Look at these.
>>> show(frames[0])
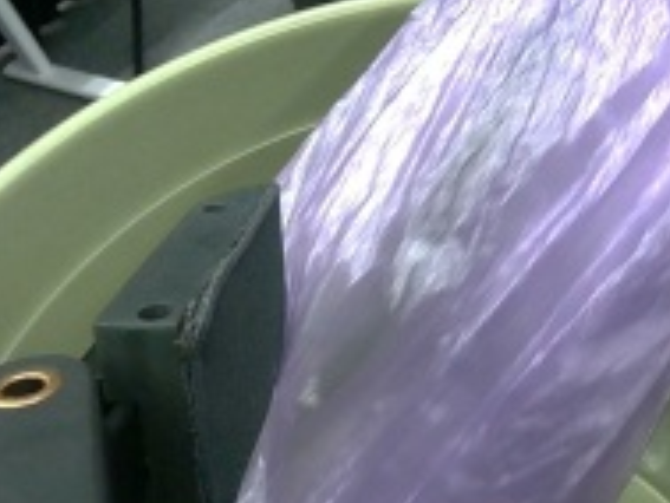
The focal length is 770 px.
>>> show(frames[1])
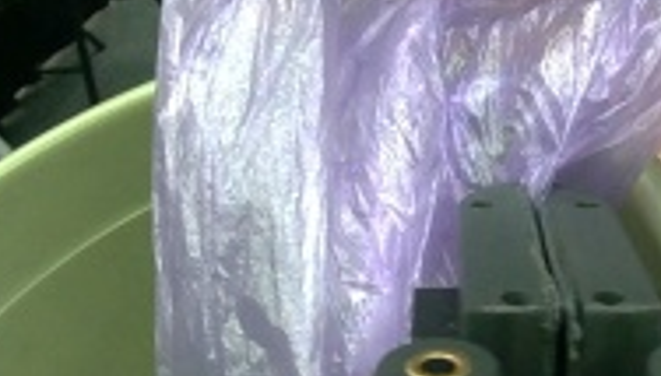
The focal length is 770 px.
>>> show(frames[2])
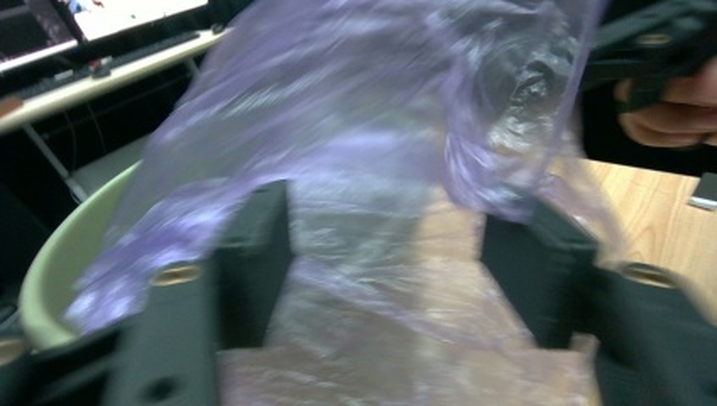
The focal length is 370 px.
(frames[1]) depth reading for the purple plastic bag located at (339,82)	115mm
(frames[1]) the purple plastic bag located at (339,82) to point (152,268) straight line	147mm
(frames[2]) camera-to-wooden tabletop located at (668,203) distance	375mm
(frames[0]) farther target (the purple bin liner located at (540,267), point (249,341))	The purple bin liner located at (540,267)
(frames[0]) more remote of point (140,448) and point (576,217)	Point (576,217)
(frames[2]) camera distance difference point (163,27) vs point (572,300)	1711mm
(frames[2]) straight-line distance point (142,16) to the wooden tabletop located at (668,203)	2048mm
